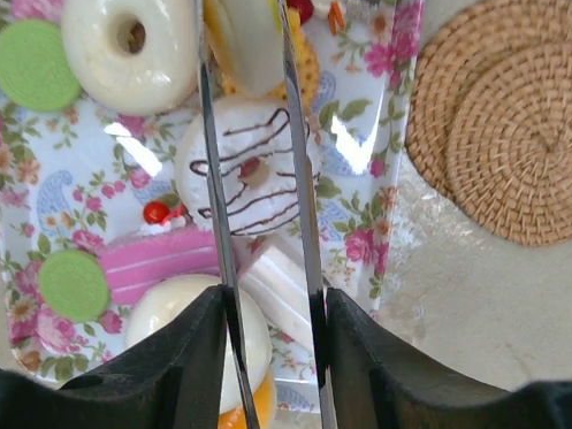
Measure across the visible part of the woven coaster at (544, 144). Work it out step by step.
Real size: about 9.7 cm
Edge pixels: (543, 45), (543, 244)
Size in pixels = 244 - 45 = 199 px
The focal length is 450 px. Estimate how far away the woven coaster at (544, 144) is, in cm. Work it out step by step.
Depth = focal length * real size / size in pixels = 450 * 9.7 / 199 = 21.9 cm
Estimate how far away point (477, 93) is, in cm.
21.6
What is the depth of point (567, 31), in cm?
21.0
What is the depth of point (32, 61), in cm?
22.3
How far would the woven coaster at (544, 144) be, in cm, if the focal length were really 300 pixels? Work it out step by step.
Depth = focal length * real size / size in pixels = 300 * 9.7 / 199 = 14.6 cm
